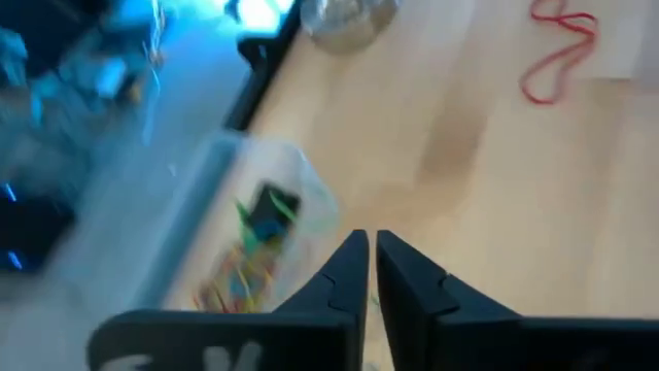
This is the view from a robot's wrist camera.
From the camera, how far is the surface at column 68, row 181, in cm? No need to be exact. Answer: Approx. 253 cm
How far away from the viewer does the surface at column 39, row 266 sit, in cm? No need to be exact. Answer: Approx. 227 cm
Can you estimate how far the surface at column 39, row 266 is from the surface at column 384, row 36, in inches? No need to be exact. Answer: Approx. 114 in
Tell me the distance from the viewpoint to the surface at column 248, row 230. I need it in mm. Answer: Approx. 345 mm
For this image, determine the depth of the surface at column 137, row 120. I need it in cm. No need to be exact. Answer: Approx. 248 cm
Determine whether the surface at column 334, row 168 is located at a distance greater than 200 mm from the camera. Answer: Yes
